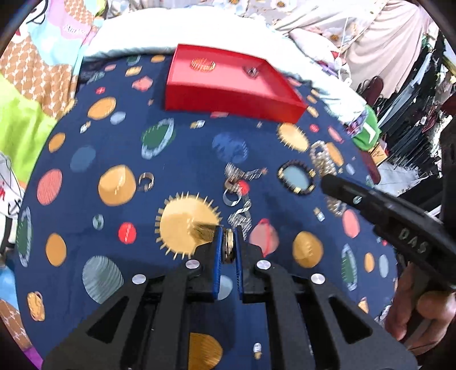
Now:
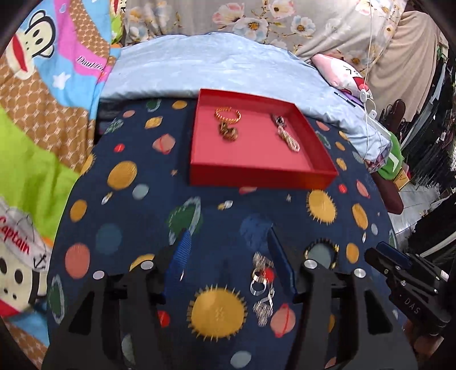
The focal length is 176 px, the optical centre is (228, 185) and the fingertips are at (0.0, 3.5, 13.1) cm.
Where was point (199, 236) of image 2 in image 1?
[170, 149]
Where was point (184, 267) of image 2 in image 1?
[154, 176]
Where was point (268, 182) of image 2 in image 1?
[238, 108]
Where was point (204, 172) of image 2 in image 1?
[179, 94]
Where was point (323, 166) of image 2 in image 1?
[289, 96]
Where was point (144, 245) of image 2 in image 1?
[116, 158]
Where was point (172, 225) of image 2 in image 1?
[145, 140]
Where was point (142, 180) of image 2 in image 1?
[120, 109]
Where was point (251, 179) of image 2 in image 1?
[223, 104]
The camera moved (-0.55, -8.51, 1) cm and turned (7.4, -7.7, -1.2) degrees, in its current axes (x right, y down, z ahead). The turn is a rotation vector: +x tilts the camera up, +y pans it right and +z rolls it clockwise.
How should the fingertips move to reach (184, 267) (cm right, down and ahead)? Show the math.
Same point in image 1: (154, 176)
Lens distortion: too large to triangulate
Depth: about 18.8 cm
Right of the camera: about -5.2 cm
Down from the camera: about 9.8 cm
From the fingertips = (right, down, depth) - fingertips = (-5.2, 9.8, 18.8) - (0.0, 3.5, 13.1) = (-5.2, 6.3, 5.7) cm
Between the fingers? no
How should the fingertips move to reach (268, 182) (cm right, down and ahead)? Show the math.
Same point in image 1: (238, 108)
Lens distortion: too large to triangulate
Depth: about 26.1 cm
Right of the camera = (x - centre x) * depth / focal length = (268 - 228) * 26.1 / 176 = 5.9 cm
Down from the camera = (y - centre y) * depth / focal length = (182 - 185) * 26.1 / 176 = -0.4 cm
From the fingertips = (right, down, depth) - fingertips = (5.9, -0.4, 26.1) - (0.0, 3.5, 13.1) = (5.9, -3.9, 13.0) cm
Between the fingers? no
